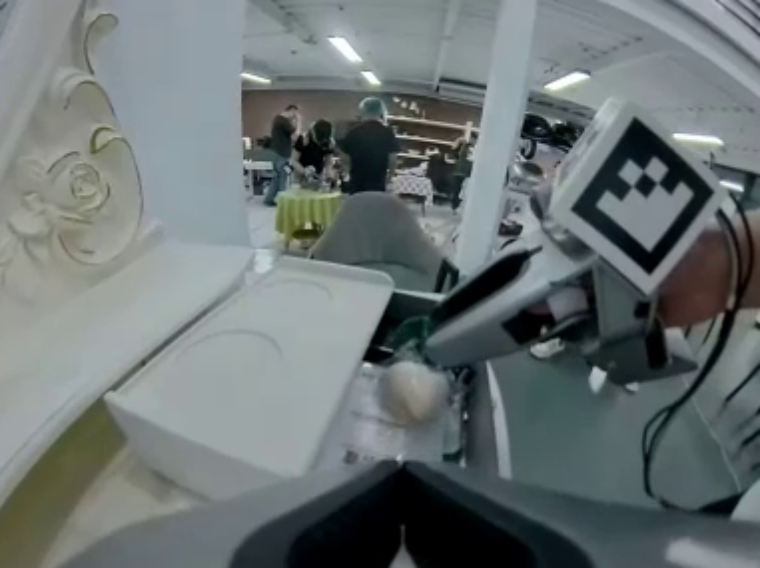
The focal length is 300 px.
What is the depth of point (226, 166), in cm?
49.0
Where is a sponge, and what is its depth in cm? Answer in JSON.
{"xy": [411, 387], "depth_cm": 25.1}
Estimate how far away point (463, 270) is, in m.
2.593
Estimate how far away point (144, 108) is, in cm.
26.7
